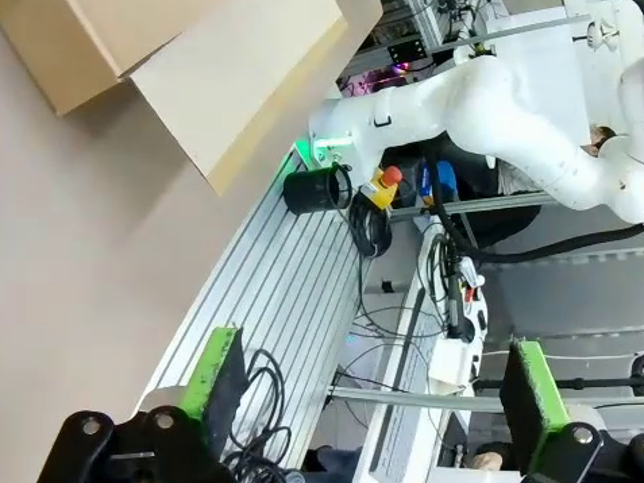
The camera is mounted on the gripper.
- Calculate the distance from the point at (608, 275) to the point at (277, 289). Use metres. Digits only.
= 2.851
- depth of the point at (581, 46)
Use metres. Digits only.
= 2.753
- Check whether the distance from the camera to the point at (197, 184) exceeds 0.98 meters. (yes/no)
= no
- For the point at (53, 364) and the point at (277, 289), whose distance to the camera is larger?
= point at (277, 289)
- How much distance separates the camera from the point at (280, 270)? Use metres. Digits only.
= 0.862
